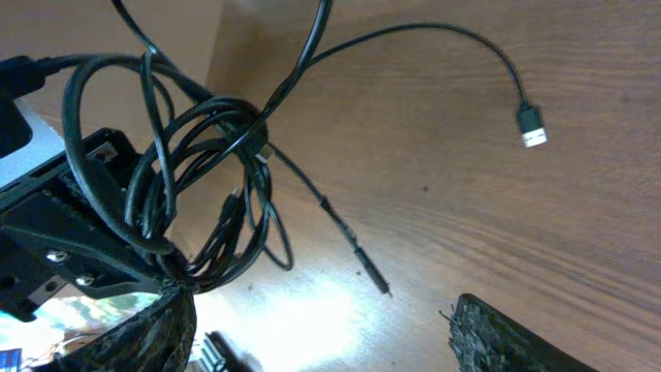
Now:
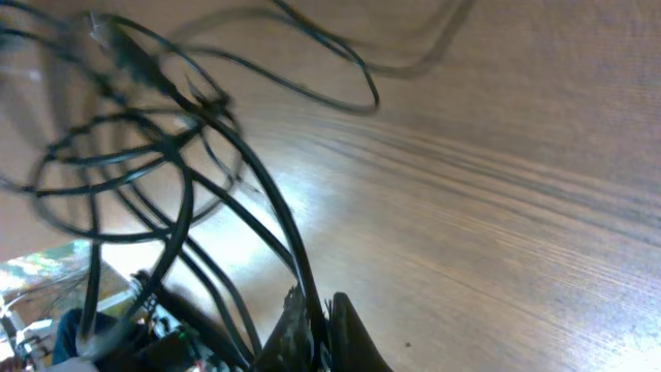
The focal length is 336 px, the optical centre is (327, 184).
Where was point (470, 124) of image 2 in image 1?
[595, 244]
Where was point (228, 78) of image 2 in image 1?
[355, 172]
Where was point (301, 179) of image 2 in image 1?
[407, 269]
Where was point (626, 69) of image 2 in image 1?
out of view
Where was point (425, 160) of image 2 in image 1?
[543, 271]
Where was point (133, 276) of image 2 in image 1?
[207, 336]
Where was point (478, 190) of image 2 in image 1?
[605, 311]
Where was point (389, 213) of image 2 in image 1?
hidden
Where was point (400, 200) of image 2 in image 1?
[512, 307]
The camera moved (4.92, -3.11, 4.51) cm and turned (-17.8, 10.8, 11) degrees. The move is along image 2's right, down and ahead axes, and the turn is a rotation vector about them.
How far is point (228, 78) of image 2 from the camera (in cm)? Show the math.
Match in image 1: (355, 172)
Lens distortion: small
Corrected for the turn = (355, 172) rotated by (17.8, -10.8, -11) degrees = (278, 64)
Parallax in x = 278 − 228 = 50 px
Pixels from centre = 278 − 327 = -49 px
Depth = (focal length × move right − pixels from centre × move ahead) / parallax = (336 × 4.92 − (-49) × 4.51) / 50 = (1653.12 − (-220.99)) / 50 = 1874.11 / 50 = 37.5 cm
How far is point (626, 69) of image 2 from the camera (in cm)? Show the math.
Match in image 1: out of view, so can't triangulate
Estimated depth ≈ 18.4 cm
